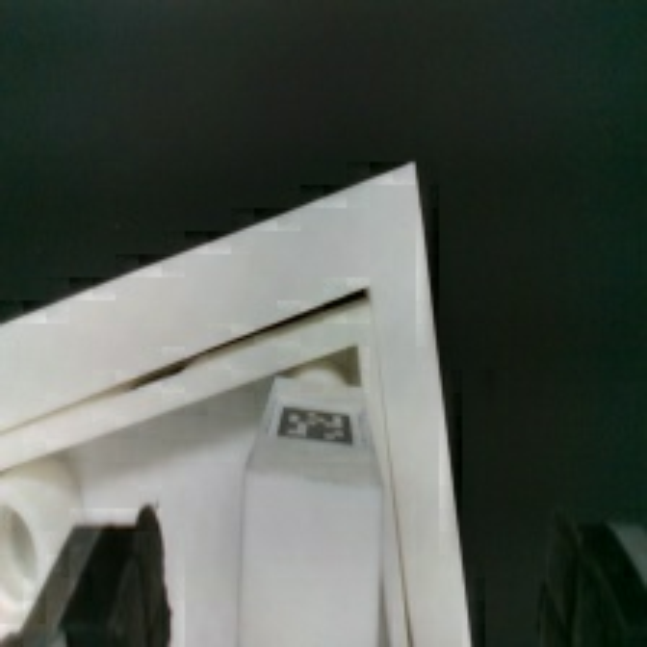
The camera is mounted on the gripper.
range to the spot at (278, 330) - 162 mm
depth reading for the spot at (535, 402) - 188 mm
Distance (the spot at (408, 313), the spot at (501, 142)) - 61 mm
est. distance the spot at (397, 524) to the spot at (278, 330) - 58 mm
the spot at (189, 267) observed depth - 158 mm
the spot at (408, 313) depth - 159 mm
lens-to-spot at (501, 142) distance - 183 mm
